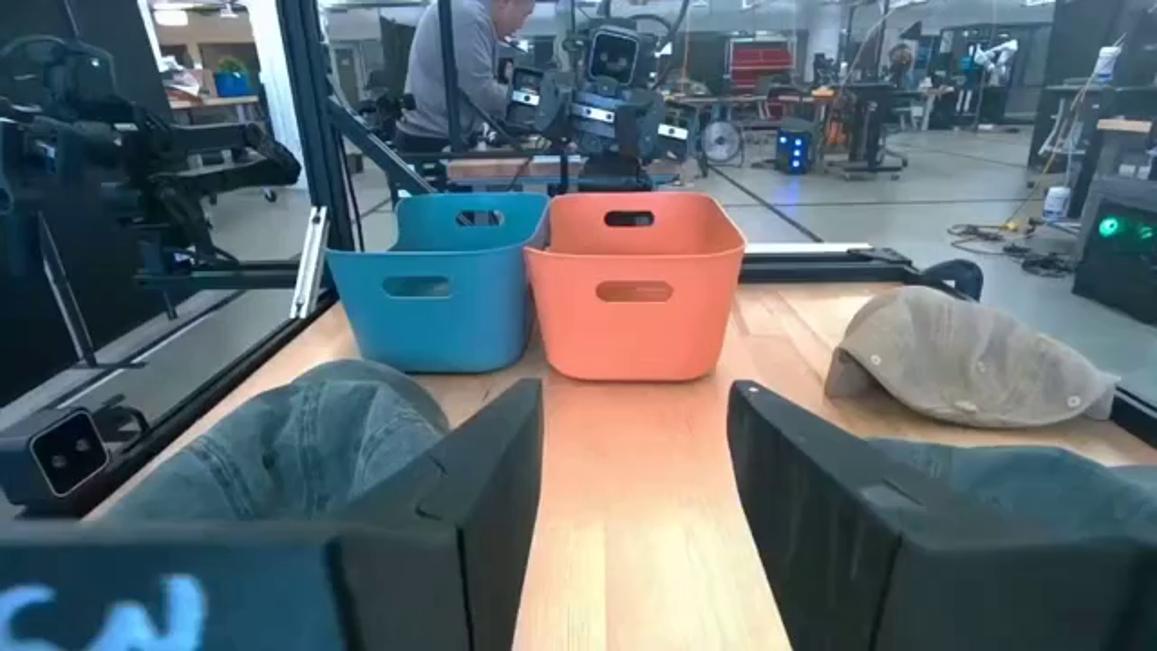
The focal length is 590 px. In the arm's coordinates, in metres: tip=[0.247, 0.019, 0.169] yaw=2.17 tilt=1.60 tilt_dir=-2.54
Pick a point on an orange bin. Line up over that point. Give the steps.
Orange bin: pixel (633, 286)
Where the gripper would land: below the picture
Error right in the picture ~ 0.031 m
Error up in the picture ~ 0.338 m
Picture right, in the arm's axes = (cos(yaw), sin(yaw)) = (cos(2.17), sin(2.17)) = (-0.564, 0.826)
Picture up, in the arm's axes = (-sin(yaw), cos(yaw)) = (-0.826, -0.564)
Move = error right * picture right + error up * picture up = 0.031 * (-0.564, 0.826) + 0.338 * (-0.826, -0.564) = (-0.297, -0.165) m
Target = tip + move = (0.247, 0.019) + (-0.297, -0.165) = (-0.050, -0.146) m
Length of the move = sqrt((-0.297)**2 + (-0.165)**2) = 0.340 m
Already lined up (within 0.02 m)? 0.340 >= 0.02, so no
